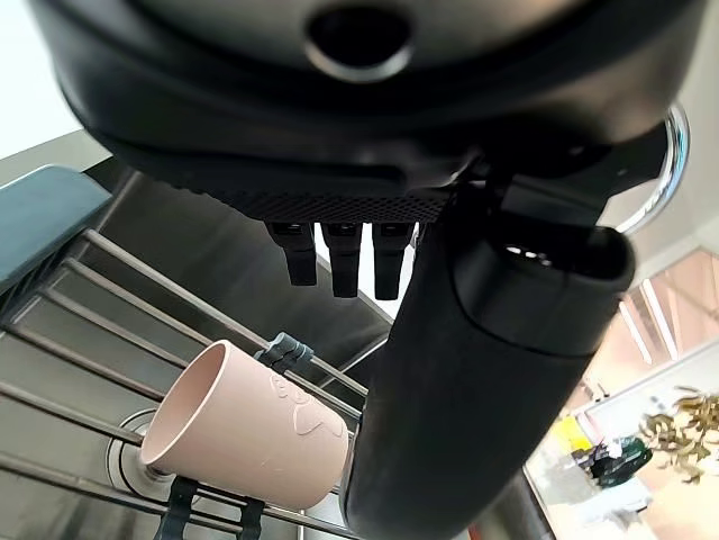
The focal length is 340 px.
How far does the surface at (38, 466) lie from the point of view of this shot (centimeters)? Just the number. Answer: 18.9
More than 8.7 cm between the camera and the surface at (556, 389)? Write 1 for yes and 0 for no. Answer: 0
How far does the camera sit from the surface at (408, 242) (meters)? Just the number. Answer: 0.122
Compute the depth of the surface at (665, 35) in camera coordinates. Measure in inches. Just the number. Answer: 1.6
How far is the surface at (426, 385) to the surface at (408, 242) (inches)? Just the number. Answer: 2.3
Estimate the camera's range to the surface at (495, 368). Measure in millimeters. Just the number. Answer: 67
